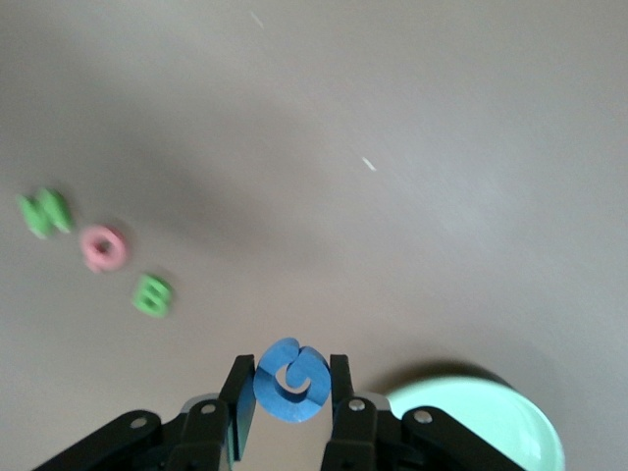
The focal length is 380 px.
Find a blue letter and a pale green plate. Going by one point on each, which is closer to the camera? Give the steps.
Blue letter: pixel (290, 377), depth ≈ 14.7 cm
Pale green plate: pixel (480, 424), depth ≈ 35.1 cm
Depths: 14.7 < 35.1
Closer to the camera: blue letter
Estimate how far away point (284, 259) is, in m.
0.316
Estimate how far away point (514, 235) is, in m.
0.311
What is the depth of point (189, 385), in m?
0.346
